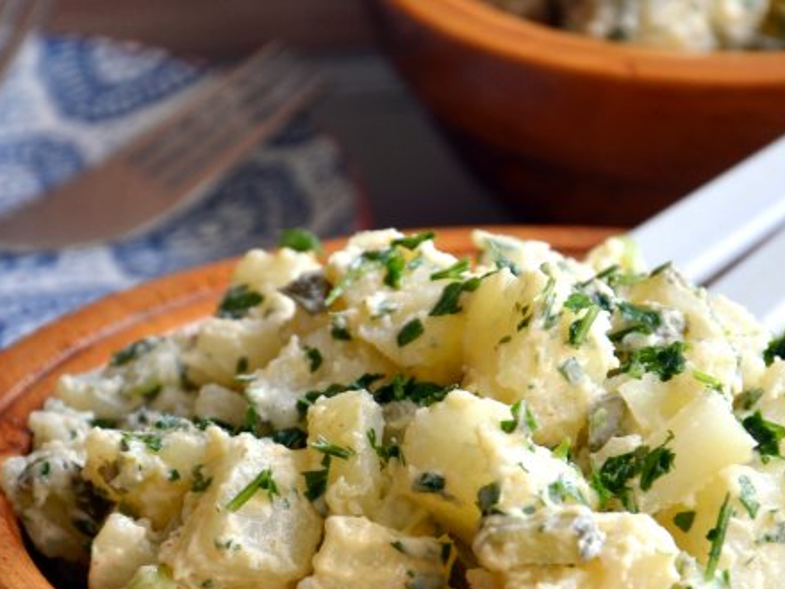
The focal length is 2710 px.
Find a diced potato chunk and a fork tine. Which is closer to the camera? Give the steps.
Diced potato chunk: at (247, 525), depth ≈ 34.6 cm
Fork tine: at (220, 107), depth ≈ 63.7 cm
Depths: 34.6 < 63.7
Closer: diced potato chunk
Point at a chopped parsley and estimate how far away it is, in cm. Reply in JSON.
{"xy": [718, 536], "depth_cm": 34.1}
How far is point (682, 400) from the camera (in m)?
0.353
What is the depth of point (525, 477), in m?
0.336
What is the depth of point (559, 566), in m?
0.331
